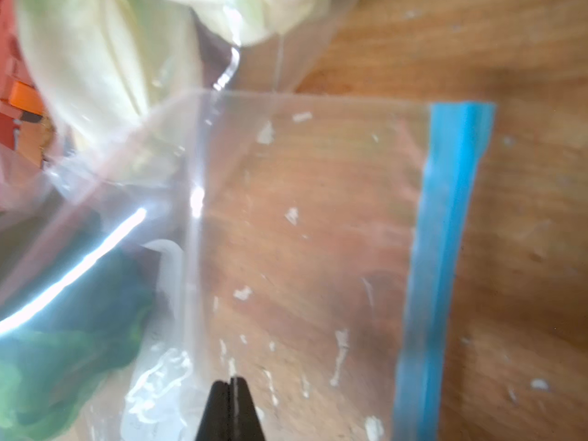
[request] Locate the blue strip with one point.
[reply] <438, 262>
